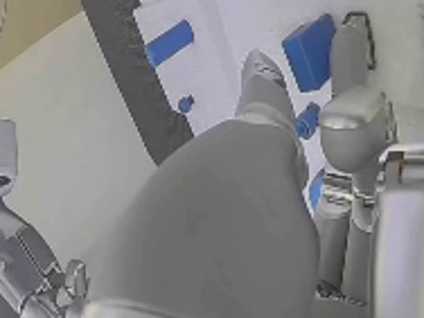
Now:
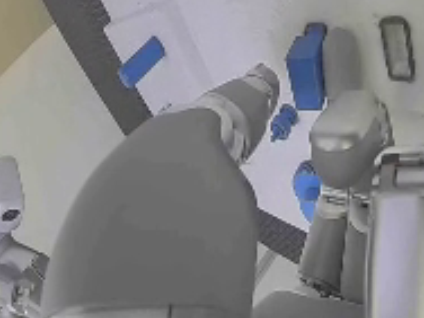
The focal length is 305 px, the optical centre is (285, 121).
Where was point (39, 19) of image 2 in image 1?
[68, 1]
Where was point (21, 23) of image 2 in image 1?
[47, 5]
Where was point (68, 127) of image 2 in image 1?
[83, 115]
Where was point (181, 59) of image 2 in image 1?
[209, 47]
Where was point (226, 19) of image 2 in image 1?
[263, 6]
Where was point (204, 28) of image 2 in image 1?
[238, 16]
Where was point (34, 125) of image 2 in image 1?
[50, 106]
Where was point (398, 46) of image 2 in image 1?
out of view
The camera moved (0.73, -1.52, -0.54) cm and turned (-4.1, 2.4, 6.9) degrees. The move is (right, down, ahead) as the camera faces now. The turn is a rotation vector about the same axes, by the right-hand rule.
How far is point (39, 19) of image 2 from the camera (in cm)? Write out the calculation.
Match in image 1: (68, 1)
Lens distortion: too large to triangulate
Estimated depth ~ 111.1 cm
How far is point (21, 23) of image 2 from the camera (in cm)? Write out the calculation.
Match in image 1: (47, 5)
Lens distortion: too large to triangulate
Estimated depth ~ 103.9 cm
